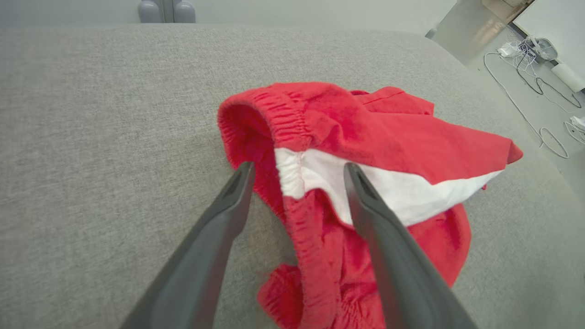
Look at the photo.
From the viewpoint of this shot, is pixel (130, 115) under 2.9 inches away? No
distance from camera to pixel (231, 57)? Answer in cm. Approx. 21.6 centimetres
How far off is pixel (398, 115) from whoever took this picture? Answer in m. Approx. 0.165 metres
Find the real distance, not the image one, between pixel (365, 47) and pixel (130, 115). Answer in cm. Approx. 31.6 centimetres
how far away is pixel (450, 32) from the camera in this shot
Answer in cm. Approx. 183.6 centimetres
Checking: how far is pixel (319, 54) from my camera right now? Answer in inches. Approx. 10.6 inches
